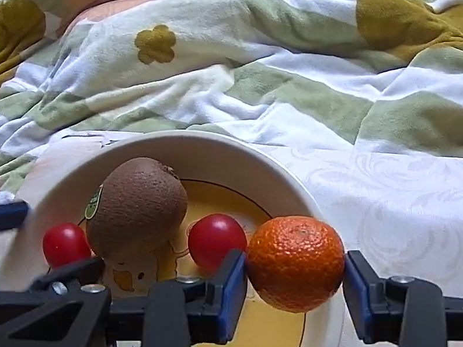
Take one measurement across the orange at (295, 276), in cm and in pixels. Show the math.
Physical span: about 3.1 cm
Opposite edges: (295, 216), (295, 312)
Span in the image = 312 - 216 = 96 px
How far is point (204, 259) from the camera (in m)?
0.21
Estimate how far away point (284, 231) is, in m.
0.13
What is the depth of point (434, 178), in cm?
25.9
